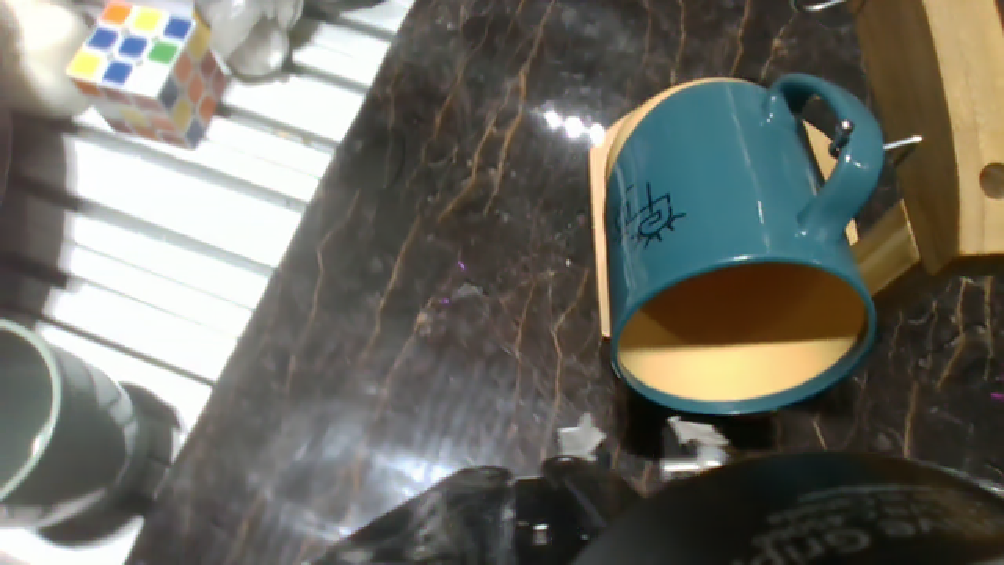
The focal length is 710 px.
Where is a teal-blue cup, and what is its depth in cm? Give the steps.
Position in the image: (744, 308)
Edges: (744, 82), (744, 411)
Size in pixels = 411 - 82 = 329 px
Real size ≈ 12.0 cm
Distance = focal length × real size / size in pixels = 710 × 12.0 / 329 = 25.9 cm
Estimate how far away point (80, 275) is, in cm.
41.0
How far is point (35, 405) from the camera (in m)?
0.34
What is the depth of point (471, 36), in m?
0.47
